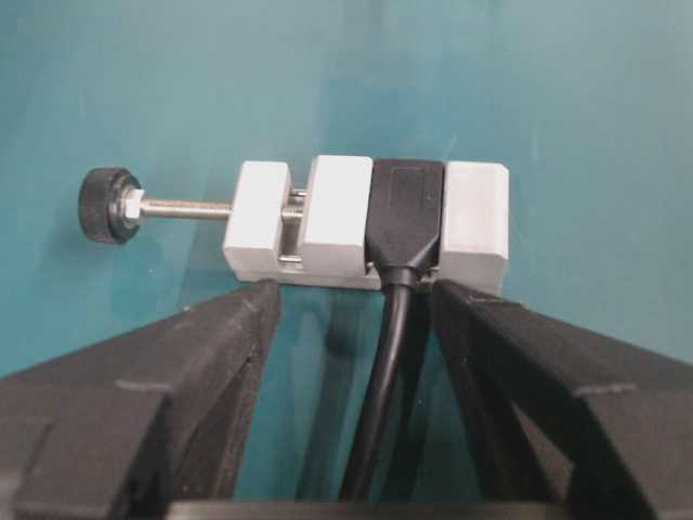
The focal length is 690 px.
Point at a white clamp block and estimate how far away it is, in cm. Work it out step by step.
Location: (472, 259)
Opposite edges: (442, 225), (507, 229)
Span in pixels = sqrt((507 - 442)^2 + (229 - 225)^2) = 65 px
Physical span ≈ 1.3 cm
Depth = focal length * physical span / span in pixels = 690 * 1.3 / 65 = 13.8 cm
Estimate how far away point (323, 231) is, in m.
0.15
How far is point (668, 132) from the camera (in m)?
0.18
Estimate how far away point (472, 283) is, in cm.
16.0
